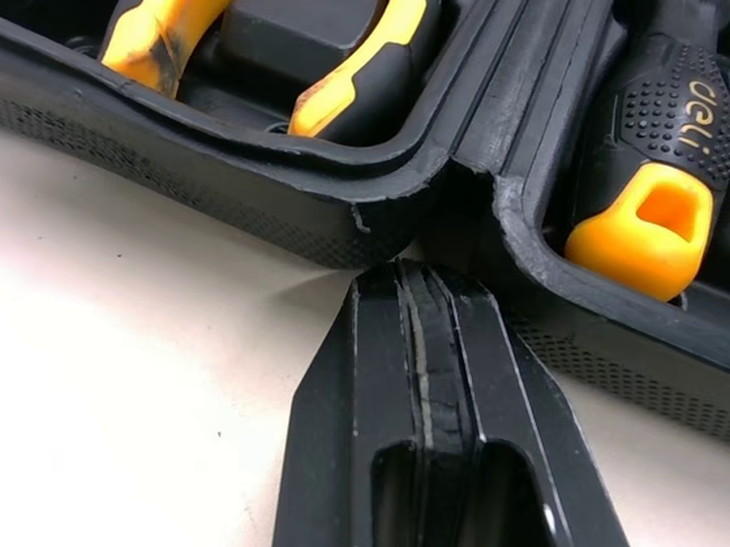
Operator: Is distance camera to the surface at [587, 336] smaller than 2 in?
Robot: no
Operator: If you stretched a string from the surface at [283, 179] straight to the surface at [28, 56], how long would it be, in inches?
Robot: 1.8 in
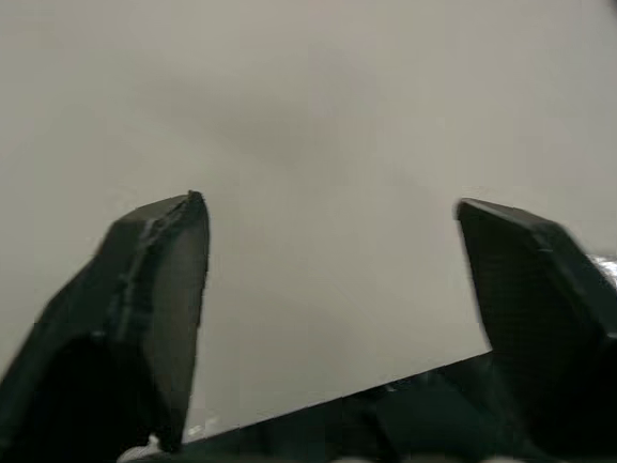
Operator: Is distance camera to the surface at [415, 369] smaller than 11 in?
Robot: yes
Operator: If you stretched a string from the surface at [101, 276] straight to the surface at [165, 233], how long would it be, in inches?
Robot: 0.5 in
